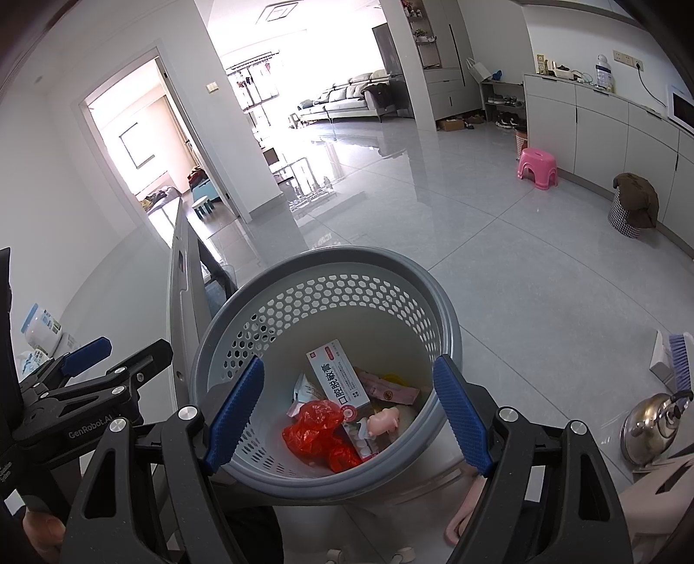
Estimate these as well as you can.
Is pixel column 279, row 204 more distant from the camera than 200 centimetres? Yes
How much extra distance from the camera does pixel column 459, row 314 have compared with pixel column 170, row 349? 89.7 centimetres
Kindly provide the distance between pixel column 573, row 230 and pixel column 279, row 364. 167.9 centimetres
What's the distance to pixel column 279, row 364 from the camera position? 36.5 centimetres
